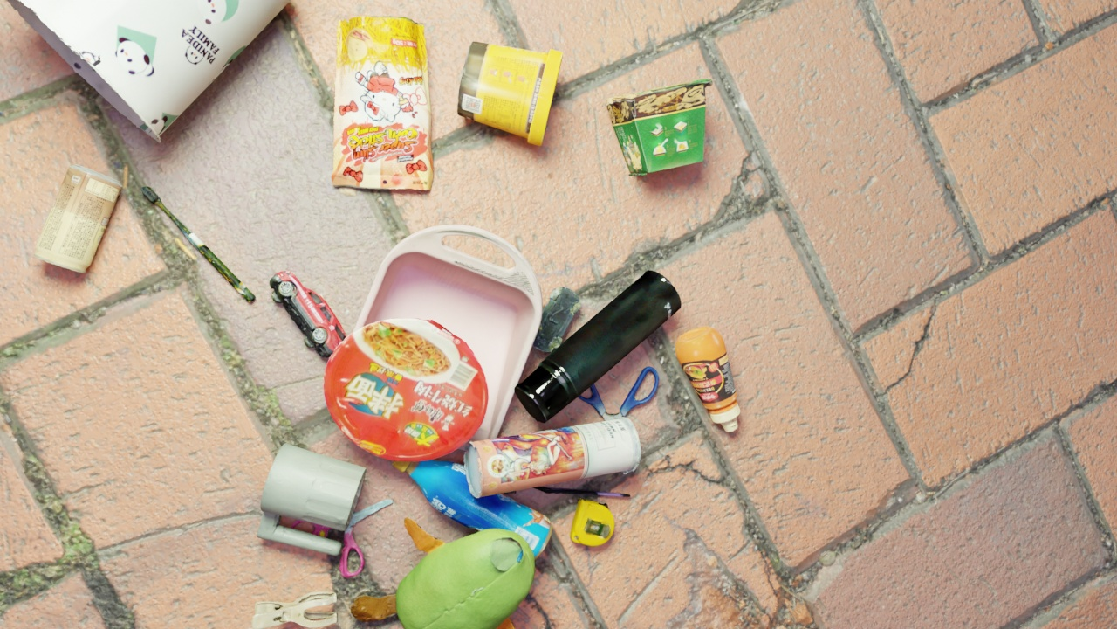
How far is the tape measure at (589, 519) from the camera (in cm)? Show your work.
Opposite edges: (592, 499), (592, 547)
True span parallel to the image plane ≈ 6.4 cm
Apparent span = 547 - 499 = 48 px
Focal length ≈ 800 px
Distance from the camera = focal length × true span / apparent span = 800 × 6.4 / 48 = 106.7 cm
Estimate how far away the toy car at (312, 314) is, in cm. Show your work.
Opposite edges: (276, 273), (333, 351)
True span parallel to the image plane ≈ 12.0 cm
Apparent span = √((333 - 276)² + (351 - 273)²) = 97 px
Distance from the camera = focal length × true span / apparent span = 800 × 12.0 / 97 = 99.0 cm
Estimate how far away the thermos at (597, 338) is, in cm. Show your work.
Opposite edges: (525, 409), (670, 283)
True span parallel to the image plane ≈ 25.0 cm
Apparent span = √((670 - 525)² + (409 - 283)²) = 192 px
Distance from the camera = focal length × true span / apparent span = 800 × 25.0 / 192 = 104.2 cm
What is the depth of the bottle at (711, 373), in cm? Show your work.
Opposite edges: (692, 329), (733, 432)
True span parallel to the image plane ≈ 15.1 cm
Apparent span = √((733 - 692)² + (432 - 329)²) = 111 px
Distance from the camera = focal length × true span / apparent span = 800 × 15.1 / 111 = 108.8 cm
